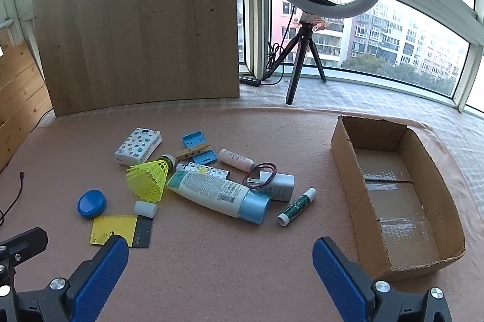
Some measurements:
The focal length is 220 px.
After a horizontal flip of the picture, which one should I tell a viewer is the rightmost, the bottle at 223,195 or the yellow card at 122,225?
=> the yellow card
Would a gripper entering from the left border of the photo reach the cardboard box at 402,208 sooner than one entering from the right border?
=> no
To keep a napkin apart from the yellow card at 122,225, which side of the photo, right or left, should it be placed on?
=> right
